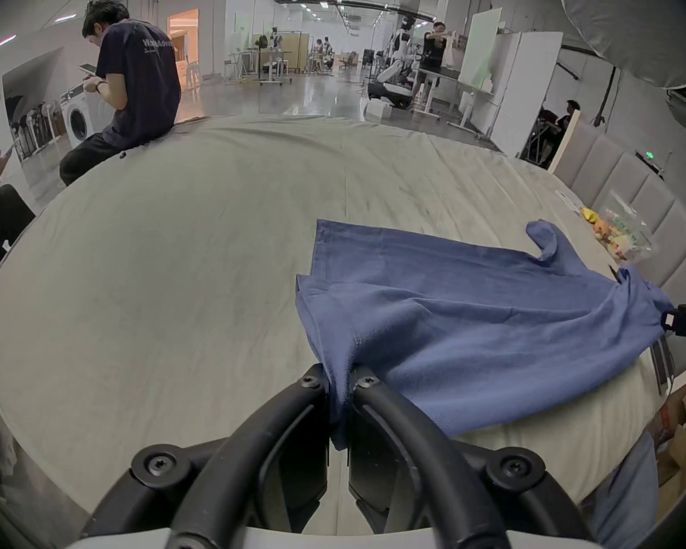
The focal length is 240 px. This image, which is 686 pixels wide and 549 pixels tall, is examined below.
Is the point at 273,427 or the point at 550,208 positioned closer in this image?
the point at 273,427

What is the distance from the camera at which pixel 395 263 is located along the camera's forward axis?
328 millimetres

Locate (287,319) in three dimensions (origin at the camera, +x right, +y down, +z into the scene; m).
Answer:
(-0.062, 0.052, 0.269)

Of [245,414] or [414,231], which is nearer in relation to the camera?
[245,414]

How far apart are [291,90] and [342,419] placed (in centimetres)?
477.2

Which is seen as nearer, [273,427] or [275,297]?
[273,427]

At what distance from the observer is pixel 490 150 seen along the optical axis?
0.874m

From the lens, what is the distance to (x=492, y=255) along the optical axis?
14.22 inches

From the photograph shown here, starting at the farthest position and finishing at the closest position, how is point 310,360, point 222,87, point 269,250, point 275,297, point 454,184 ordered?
point 222,87
point 454,184
point 269,250
point 275,297
point 310,360

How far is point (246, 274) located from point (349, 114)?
305.3cm

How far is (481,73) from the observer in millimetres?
2388

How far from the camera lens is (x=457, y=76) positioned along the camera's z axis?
8.544ft

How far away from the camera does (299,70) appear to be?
4.705 metres

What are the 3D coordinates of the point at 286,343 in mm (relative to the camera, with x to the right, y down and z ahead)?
(-59, 74, 251)

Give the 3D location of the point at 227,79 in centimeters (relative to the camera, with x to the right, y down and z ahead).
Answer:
(-282.2, -469.4, 422.2)

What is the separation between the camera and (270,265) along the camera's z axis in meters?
0.316

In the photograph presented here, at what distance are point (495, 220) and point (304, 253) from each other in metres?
0.428

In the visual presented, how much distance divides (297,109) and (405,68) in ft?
6.217

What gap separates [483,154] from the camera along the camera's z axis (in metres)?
0.801

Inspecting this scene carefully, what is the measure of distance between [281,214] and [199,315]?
21.0 centimetres

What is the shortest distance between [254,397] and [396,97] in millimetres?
4063

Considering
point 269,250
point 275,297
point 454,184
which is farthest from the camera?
point 454,184

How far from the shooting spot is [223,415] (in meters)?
0.191
